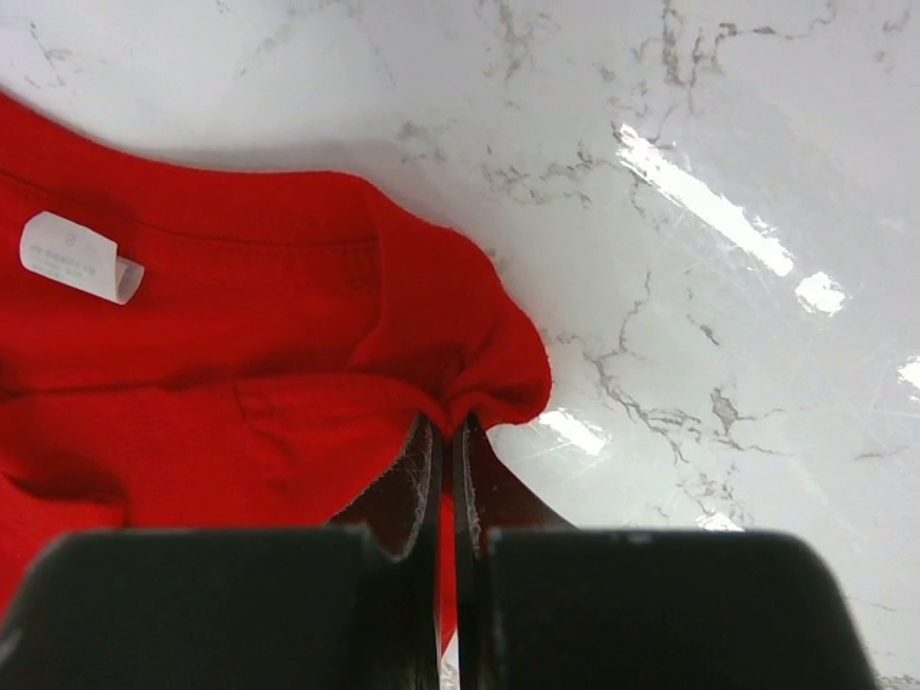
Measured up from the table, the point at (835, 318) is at 0.0 cm.
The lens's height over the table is 13.0 cm.
